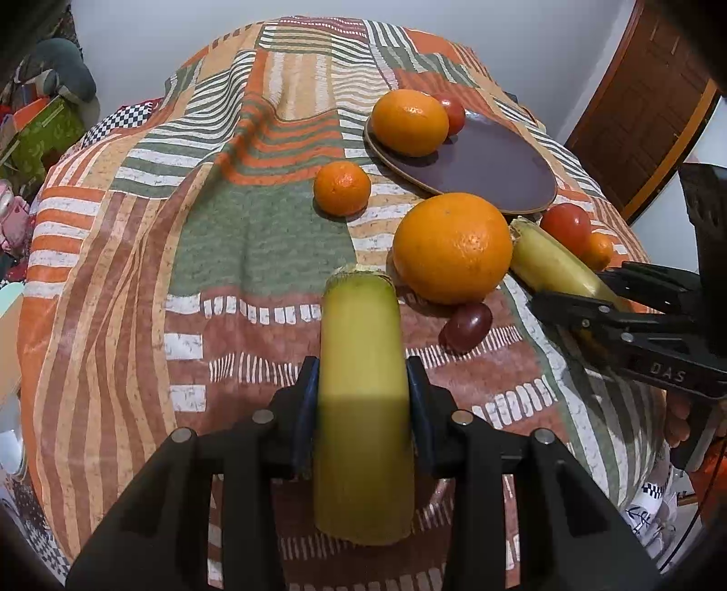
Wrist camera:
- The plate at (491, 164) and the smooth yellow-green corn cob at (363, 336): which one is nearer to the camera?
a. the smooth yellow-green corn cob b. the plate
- a
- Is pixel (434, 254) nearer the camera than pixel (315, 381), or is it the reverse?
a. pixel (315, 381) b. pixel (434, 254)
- a
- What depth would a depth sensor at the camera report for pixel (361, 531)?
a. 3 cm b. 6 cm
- b
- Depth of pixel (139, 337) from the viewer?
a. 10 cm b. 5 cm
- a
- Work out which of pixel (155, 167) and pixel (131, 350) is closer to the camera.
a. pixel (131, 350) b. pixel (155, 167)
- a
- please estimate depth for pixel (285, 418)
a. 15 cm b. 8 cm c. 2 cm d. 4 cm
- b
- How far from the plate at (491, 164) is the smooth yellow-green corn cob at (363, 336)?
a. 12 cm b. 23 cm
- b
